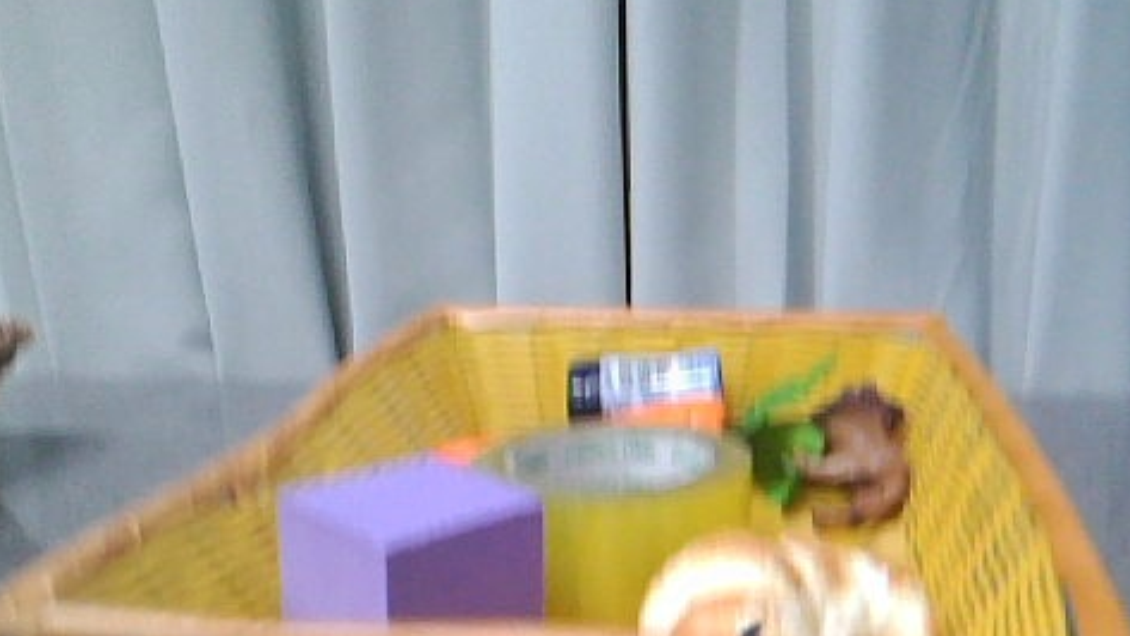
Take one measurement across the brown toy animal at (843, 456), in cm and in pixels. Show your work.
Physical size ≈ 4.8 cm
Edges: (800, 460), (903, 451)
Size in the image = √((903 - 800)² + (460 - 451)²) = 103 px
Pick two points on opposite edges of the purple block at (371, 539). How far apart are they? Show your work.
Physical size ≈ 8.1 cm
Edges: (280, 542), (542, 534)
Size in the image = √((542 - 280)² + (542 - 534)²) = 262 px
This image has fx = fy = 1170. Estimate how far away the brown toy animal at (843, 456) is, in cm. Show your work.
Depth = focal length × physical size / size in the image = 1170 × 4.8 / 103 = 54.5 cm
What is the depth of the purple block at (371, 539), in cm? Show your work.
Depth = focal length × physical size / size in the image = 1170 × 8.1 / 262 = 36.2 cm
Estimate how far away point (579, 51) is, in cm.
72.4
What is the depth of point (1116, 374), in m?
0.771
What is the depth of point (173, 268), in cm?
78.8
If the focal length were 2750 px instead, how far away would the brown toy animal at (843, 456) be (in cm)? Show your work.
Depth = focal length × physical size / size in the image = 2750 × 4.8 / 103 = 128.2 cm
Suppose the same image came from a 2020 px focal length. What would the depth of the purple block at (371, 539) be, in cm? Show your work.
Depth = focal length × physical size / size in the image = 2020 × 8.1 / 262 = 62.5 cm
